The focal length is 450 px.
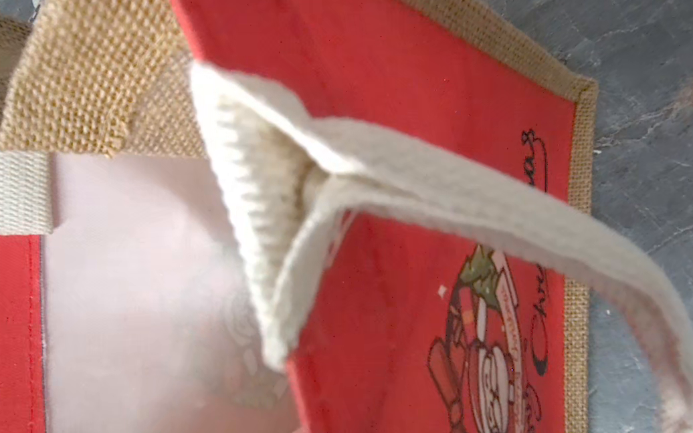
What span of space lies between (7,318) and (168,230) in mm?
72

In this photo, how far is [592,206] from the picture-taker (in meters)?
0.263

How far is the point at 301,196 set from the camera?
0.071 m

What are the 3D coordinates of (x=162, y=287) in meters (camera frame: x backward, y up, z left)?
(-0.232, -0.034, 0.093)

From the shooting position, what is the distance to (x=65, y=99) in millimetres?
125

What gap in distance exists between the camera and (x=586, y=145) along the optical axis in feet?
0.845

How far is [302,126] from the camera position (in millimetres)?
68

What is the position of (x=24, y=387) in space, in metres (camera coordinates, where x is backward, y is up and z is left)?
(-0.194, -0.068, 0.137)

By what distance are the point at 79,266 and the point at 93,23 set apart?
140 mm

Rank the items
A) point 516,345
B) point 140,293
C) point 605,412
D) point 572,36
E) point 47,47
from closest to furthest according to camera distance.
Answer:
point 47,47 → point 516,345 → point 140,293 → point 605,412 → point 572,36

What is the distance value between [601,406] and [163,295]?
25.5 centimetres

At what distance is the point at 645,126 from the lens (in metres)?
0.251

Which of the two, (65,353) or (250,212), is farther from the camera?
(65,353)

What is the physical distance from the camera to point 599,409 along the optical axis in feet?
0.838

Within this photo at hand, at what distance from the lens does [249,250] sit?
6.8cm

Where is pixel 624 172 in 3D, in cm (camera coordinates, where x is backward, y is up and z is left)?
(-25.5, 2.4, -16.1)

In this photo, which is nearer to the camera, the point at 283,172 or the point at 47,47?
the point at 283,172

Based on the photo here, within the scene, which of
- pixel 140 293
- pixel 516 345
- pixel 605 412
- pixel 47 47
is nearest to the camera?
pixel 47 47

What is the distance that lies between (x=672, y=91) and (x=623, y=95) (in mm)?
24

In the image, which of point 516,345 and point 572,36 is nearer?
point 516,345

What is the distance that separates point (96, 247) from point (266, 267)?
0.585 ft

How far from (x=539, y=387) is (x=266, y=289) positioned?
19.5 centimetres

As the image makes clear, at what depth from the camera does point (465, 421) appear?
0.493 feet
